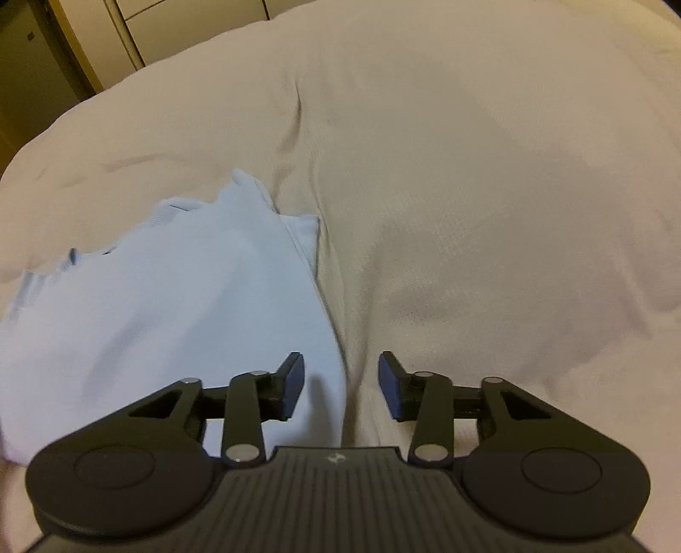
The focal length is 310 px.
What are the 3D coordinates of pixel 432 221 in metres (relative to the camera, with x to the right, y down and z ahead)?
(0.058, -0.040, 0.187)

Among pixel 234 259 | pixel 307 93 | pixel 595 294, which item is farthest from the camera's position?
pixel 307 93

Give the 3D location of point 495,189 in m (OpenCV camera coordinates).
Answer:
(0.107, -0.066, 0.189)

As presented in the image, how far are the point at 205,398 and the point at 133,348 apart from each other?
15.3 centimetres

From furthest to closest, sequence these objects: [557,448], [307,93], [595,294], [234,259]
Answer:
1. [307,93]
2. [234,259]
3. [595,294]
4. [557,448]

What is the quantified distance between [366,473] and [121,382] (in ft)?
0.688

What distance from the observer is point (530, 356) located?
0.145m

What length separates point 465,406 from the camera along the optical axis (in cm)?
8.6

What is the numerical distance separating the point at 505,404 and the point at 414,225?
0.442 ft

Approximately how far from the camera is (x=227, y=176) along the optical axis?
255 mm

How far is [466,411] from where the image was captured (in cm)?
8.7

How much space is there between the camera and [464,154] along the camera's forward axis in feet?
0.676

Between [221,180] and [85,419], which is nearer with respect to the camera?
[85,419]

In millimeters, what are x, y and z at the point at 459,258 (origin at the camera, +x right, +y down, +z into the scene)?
(70, -16, 174)

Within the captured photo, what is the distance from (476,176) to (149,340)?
25.8cm

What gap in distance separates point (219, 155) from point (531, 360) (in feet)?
0.995

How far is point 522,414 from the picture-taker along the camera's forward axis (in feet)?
0.240

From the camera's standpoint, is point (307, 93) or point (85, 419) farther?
point (307, 93)

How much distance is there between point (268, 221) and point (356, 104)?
0.482 feet

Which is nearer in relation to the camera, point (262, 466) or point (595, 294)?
point (262, 466)

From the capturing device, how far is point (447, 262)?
6.85 inches

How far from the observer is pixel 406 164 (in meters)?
0.211

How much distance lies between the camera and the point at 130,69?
1224 mm
